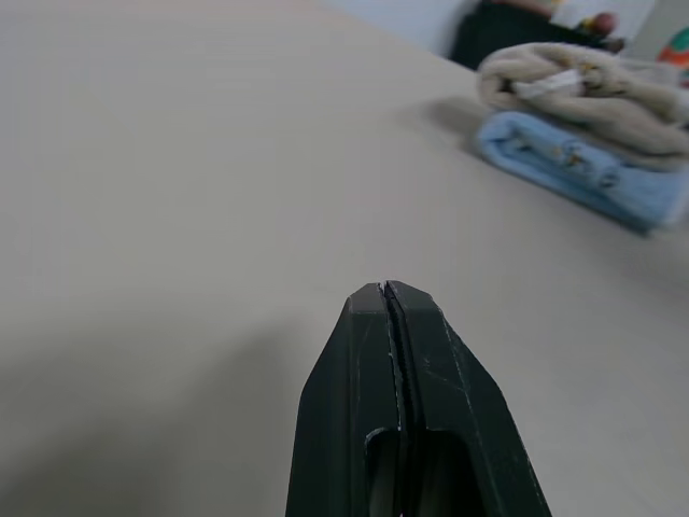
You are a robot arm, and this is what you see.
<question>Depth reading at the point at 538,61 in mm? Answer in a sentence.</question>
<answer>From the lens, the point at 538,61 is about 329 mm away.</answer>
<question>Is the point at 259,353 nearer the camera than the point at 601,129 is? (Y/N)</question>
<answer>Y.</answer>
<question>Looking at this photo, is the point at 522,164 or the point at 429,318 farther from where the picture was taken? Answer in a sentence.</question>
<answer>Of the point at 522,164 and the point at 429,318, the more remote from the camera is the point at 522,164.</answer>
<question>From where this photo was taken, how far away is the point at 523,465 in mm? Answer in a sentence.</question>
<answer>Relative to the camera, the point at 523,465 sits at a depth of 56 mm.</answer>
<question>So how far away from us is the point at 453,339 in this picture in mm? Answer in a sentence.</question>
<answer>Measured from the camera, the point at 453,339 is 72 mm away.</answer>
